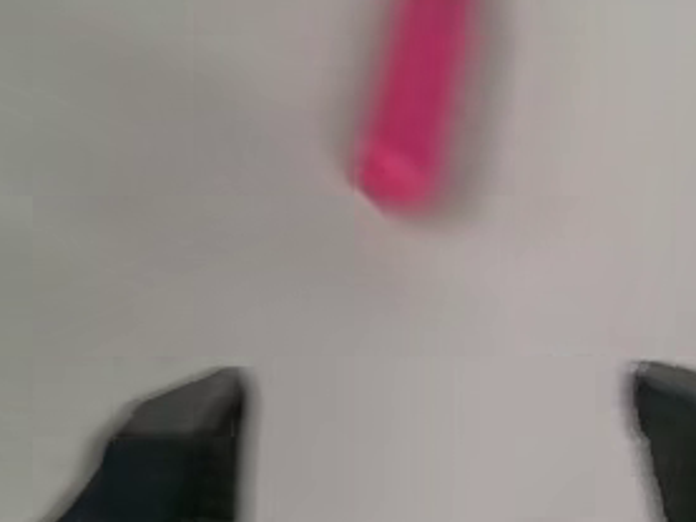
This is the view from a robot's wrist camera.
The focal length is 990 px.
Is point [669, 385] more distant from the camera than 6.7 centimetres?
[a] No [b] Yes
-> b
What is the depth value of the pink screwdriver near [423, 91]?
[a] 42.6 centimetres [b] 22.8 centimetres
-> b
How far does the pink screwdriver near [423, 91] sit from point [669, 385]?
[a] 14.6 centimetres [b] 9.8 centimetres
-> a
Work out whether point [370, 237] or point [192, 503] is the more distant one.
[a] point [192, 503] [b] point [370, 237]
-> b
Give me the range from the camera to point [403, 229].
[a] 22.6 centimetres [b] 11.8 centimetres
-> a
distance point [192, 503] and point [405, 242]
[a] 15.7 centimetres [b] 7.4 centimetres
-> a
what is distance between point [370, 237] and point [438, 41]
[a] 2.8 centimetres [b] 5.0 centimetres
-> b
